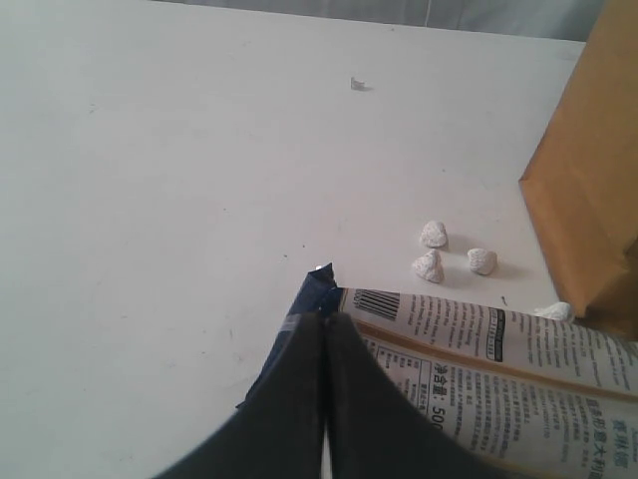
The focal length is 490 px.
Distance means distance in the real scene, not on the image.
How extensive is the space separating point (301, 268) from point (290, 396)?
0.208 metres

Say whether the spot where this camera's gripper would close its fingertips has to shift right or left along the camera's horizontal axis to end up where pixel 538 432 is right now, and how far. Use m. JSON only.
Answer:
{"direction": "right", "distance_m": 0.064}

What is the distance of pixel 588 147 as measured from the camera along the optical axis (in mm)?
249

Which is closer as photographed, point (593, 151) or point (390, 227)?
point (593, 151)

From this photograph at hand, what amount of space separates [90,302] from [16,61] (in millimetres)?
331

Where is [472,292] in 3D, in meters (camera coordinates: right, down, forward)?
(0.087, 0.043, 0.279)

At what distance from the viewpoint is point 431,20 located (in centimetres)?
58.3

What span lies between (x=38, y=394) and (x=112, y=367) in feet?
0.102

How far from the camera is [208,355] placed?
239 millimetres

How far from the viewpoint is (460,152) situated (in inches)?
15.31

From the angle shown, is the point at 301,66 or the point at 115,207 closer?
the point at 115,207

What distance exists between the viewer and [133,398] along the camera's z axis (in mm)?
220

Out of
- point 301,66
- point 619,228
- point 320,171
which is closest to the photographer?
point 619,228

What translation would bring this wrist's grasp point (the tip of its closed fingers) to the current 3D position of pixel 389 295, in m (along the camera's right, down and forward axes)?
(0.024, -0.004, 0.057)

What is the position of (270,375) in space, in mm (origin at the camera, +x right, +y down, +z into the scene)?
(-8, 28, 86)

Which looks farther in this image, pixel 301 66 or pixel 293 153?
pixel 301 66

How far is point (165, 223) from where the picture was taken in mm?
310

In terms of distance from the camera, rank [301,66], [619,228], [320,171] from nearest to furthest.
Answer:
[619,228] → [320,171] → [301,66]

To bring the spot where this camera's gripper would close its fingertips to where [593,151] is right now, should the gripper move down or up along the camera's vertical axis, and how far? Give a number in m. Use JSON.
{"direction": "up", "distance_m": 0.064}

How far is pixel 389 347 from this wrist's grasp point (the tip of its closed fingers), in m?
0.052

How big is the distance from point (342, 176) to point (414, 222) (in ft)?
0.218

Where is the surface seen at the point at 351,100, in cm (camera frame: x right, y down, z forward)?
(3.1, -10.6, 44.6)

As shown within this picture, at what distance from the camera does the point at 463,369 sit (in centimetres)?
16.1

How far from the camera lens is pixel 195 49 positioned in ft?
1.688

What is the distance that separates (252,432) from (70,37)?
558 mm

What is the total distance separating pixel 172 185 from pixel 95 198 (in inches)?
1.95

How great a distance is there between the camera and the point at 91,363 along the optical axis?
0.232m
